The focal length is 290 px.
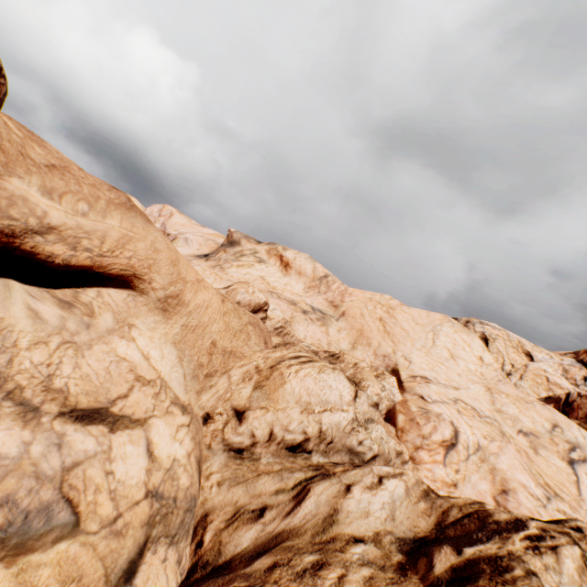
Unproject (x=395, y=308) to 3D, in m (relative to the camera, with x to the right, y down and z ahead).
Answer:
(9.06, 1.34, 26.00)

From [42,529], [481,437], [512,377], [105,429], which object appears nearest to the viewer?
[42,529]

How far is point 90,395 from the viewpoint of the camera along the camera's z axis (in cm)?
689

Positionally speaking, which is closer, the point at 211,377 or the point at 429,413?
the point at 211,377

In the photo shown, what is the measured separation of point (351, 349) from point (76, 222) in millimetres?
19305

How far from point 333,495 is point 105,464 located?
486 centimetres

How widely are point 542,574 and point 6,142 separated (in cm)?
1362

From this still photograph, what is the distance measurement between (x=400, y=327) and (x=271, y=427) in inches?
677

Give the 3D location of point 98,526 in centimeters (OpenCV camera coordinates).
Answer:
(-362, 432, 545)

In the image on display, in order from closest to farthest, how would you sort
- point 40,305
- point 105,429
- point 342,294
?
point 105,429 → point 40,305 → point 342,294

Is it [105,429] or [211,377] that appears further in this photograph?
[211,377]

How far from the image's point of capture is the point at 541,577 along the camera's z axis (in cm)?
410

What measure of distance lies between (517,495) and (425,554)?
37.4 feet

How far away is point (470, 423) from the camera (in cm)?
1512

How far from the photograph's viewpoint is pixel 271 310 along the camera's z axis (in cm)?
2066

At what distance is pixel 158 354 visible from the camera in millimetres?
9078

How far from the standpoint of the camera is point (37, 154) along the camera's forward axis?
7.89 metres

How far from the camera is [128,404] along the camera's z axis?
7.54 meters

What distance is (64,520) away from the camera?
518cm

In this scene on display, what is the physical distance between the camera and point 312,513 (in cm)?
655

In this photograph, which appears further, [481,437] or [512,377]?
[512,377]

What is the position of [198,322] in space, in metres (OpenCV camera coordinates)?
(-3.32, 1.01, 10.27)

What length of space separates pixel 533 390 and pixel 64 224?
78.4m
